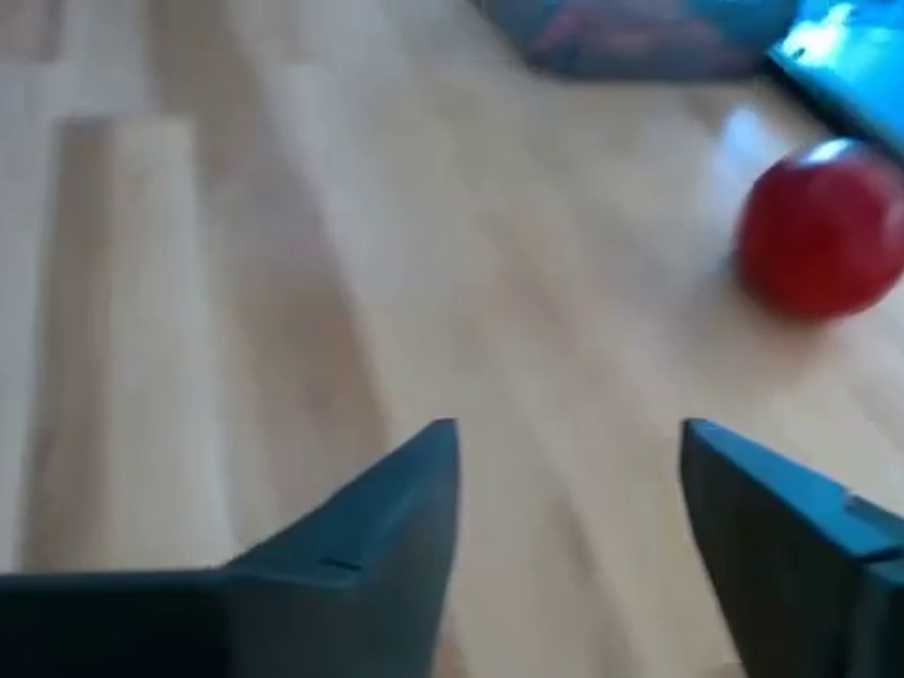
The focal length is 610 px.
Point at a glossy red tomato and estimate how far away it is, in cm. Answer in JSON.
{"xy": [833, 213], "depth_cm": 22.9}
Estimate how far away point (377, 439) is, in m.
0.175
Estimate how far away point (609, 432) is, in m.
0.197
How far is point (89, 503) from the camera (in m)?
0.144
